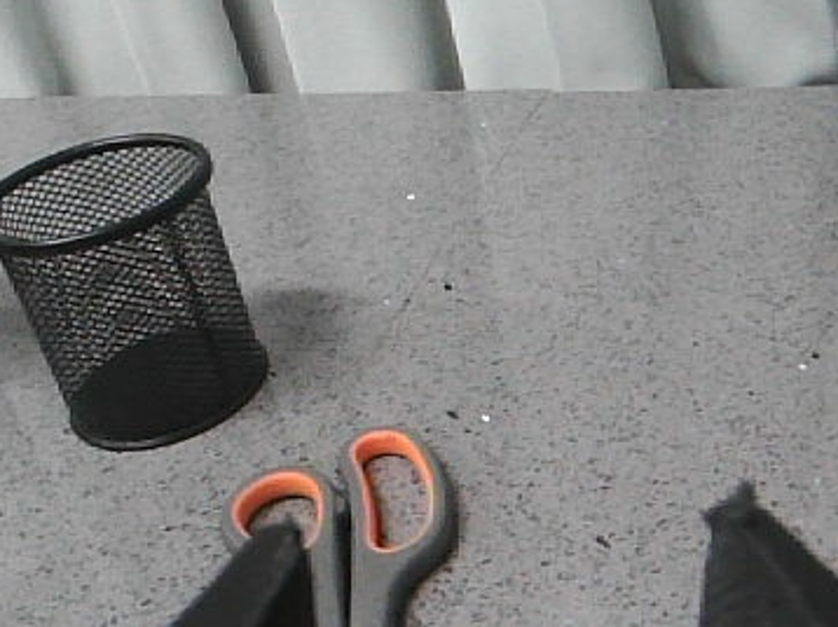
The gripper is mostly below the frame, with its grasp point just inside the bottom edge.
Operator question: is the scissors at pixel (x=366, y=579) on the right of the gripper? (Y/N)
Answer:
N
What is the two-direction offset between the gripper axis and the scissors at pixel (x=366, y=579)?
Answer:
You'd move 0.043 meters left and 0.141 meters down.
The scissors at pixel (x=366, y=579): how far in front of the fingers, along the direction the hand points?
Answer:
Estimated 0.207 meters.
